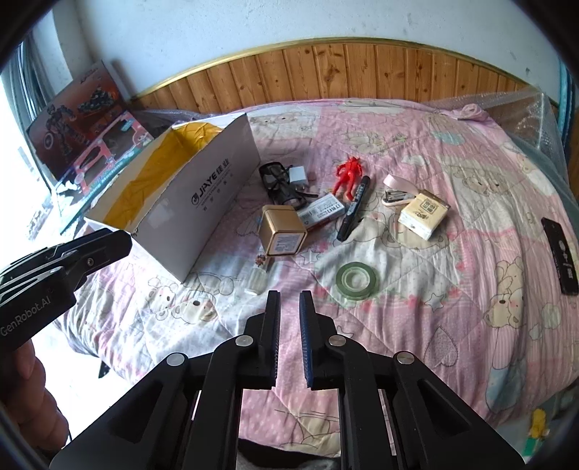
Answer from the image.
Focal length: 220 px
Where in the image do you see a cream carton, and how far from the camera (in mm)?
<424, 214>, 269 millimeters

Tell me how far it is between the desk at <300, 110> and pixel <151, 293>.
I can't find the desk in this picture.

